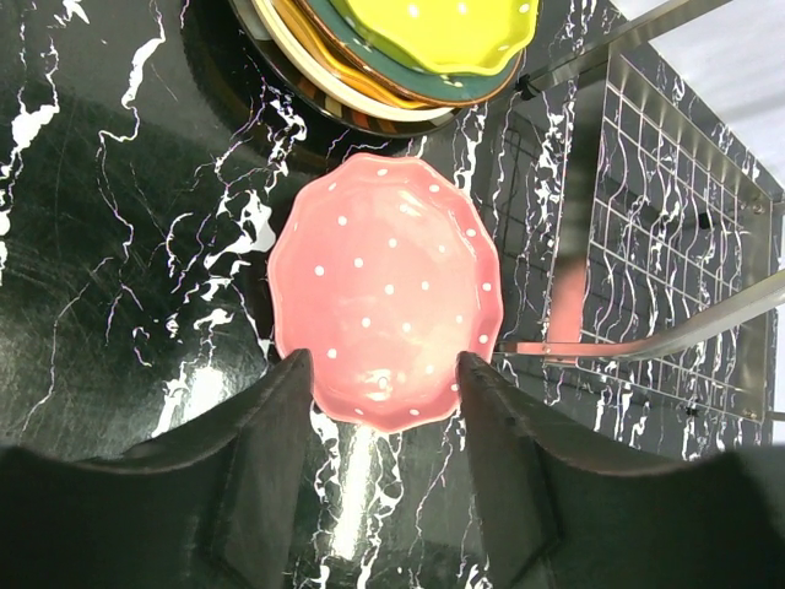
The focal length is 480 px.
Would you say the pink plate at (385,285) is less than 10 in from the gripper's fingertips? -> yes
